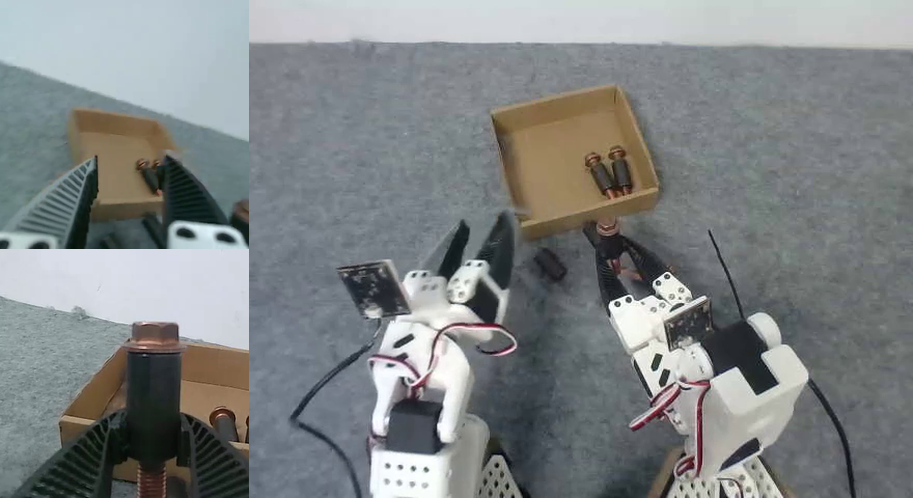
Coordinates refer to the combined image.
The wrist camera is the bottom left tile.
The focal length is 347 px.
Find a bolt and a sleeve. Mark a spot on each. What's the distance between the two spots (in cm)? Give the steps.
Bolt: at (154, 334), depth ≈ 11.3 cm
Sleeve: at (152, 402), depth ≈ 11.1 cm
Offset in the image plane ≈ 2.2 cm
Depth offset = 11.3 - 11.1 = 0.2 cm
Total distance = √(offset in the image plane² + depth offset²) = √(2.2² + 0.2²) = 2.2 cm
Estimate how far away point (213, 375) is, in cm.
36.3
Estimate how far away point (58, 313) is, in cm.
54.6
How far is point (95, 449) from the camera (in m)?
0.098
